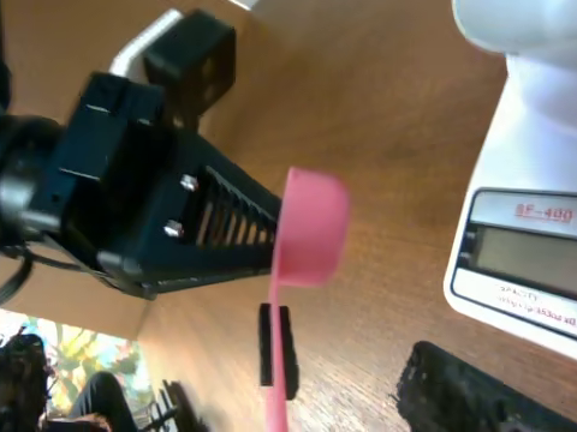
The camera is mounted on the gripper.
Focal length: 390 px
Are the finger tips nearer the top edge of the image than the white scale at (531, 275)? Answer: No.
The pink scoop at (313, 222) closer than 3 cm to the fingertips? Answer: No.
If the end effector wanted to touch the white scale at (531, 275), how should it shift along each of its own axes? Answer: It's 12.9 cm to the right, 2.1 cm down and 7.0 cm forward in the gripper's frame.
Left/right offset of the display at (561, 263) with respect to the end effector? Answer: About 13.4 cm to the right.
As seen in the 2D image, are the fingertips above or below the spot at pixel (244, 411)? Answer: The fingertips appear above the spot at pixel (244, 411) in the 2D image.
